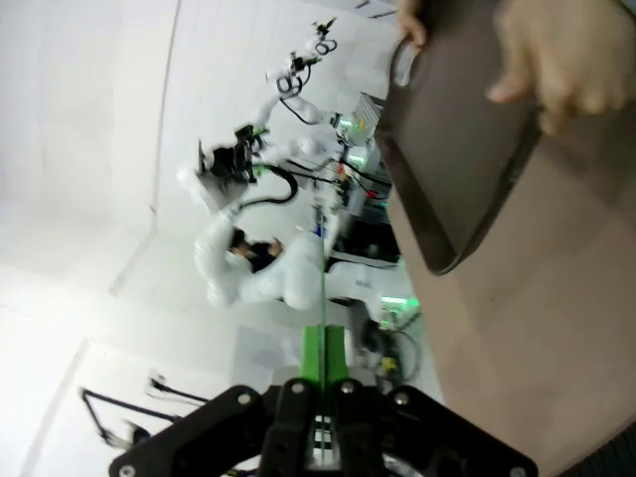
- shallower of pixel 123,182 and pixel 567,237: pixel 567,237
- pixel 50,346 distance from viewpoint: 2.23 m
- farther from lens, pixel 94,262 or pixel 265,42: pixel 94,262
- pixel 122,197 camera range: 3.39 m
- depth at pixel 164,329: 2.84 m
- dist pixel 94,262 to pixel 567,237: 3.71 m
